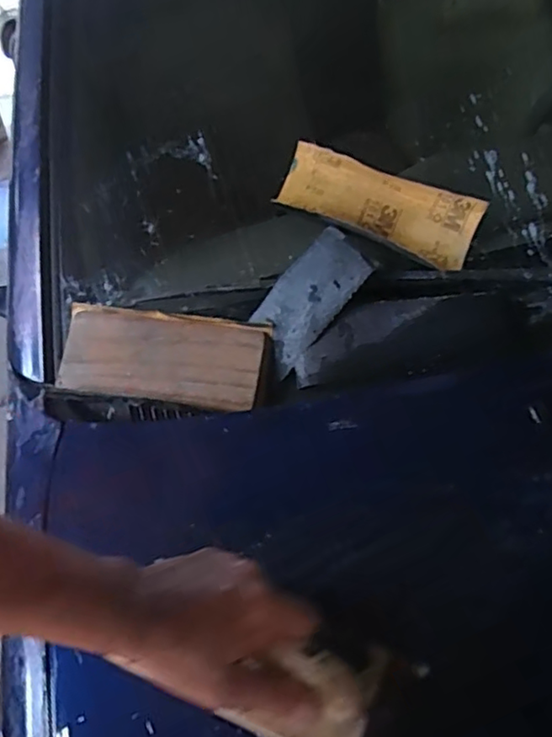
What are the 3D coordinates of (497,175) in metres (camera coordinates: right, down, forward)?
(0.282, -0.245, 0.789)

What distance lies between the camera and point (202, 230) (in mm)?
757

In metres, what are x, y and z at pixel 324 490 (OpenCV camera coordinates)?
(0.043, 0.109, 0.564)

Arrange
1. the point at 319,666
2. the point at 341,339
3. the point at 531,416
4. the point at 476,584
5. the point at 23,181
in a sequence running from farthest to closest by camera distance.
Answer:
the point at 23,181, the point at 341,339, the point at 531,416, the point at 476,584, the point at 319,666

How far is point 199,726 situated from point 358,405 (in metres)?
0.31

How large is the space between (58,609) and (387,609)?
0.25 m

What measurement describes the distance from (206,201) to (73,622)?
0.52 m

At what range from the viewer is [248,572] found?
1.395ft

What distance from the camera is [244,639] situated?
0.40m

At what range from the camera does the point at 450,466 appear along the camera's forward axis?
0.57 metres

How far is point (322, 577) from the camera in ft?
1.68

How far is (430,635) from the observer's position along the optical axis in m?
0.49

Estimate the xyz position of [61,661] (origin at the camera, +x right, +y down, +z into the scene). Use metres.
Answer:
(-0.170, 0.232, 0.509)

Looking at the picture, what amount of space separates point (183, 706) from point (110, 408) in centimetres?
33.0

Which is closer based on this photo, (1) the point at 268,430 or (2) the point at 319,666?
(2) the point at 319,666

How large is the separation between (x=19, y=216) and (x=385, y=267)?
45.7 cm

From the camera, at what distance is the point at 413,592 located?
1.656 ft

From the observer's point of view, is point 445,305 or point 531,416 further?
point 445,305

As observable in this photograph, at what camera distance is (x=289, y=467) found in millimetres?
589

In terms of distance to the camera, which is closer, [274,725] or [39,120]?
[274,725]

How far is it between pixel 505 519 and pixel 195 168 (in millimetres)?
522

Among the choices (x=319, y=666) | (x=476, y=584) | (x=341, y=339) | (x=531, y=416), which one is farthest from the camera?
(x=341, y=339)

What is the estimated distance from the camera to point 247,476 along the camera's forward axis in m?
0.59
